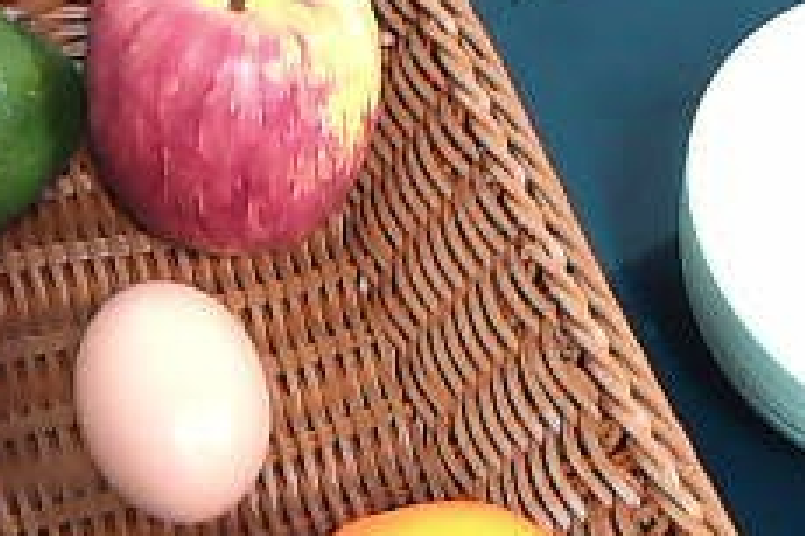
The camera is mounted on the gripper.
The photo places the egg at (x=173, y=387) at a depth of thirty-five centimetres.
The real width of the egg at (x=173, y=387) is roughly four centimetres.
